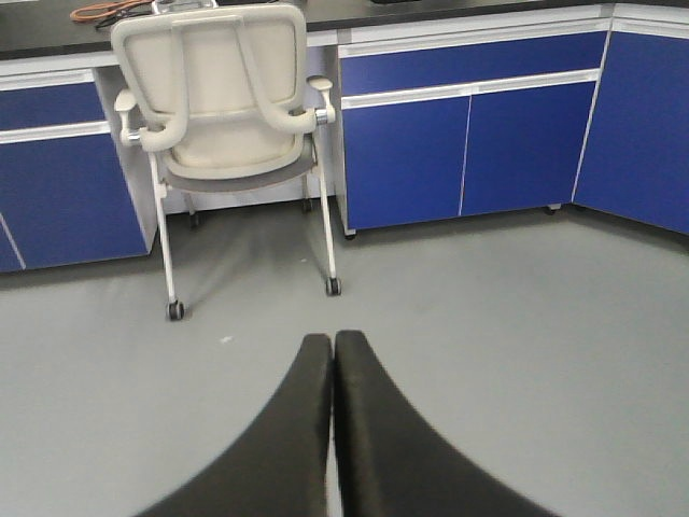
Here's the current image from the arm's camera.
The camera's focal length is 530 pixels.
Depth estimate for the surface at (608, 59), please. 154.4 centimeters.
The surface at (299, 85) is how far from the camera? 131.9 centimeters.
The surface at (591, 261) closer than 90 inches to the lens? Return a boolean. True
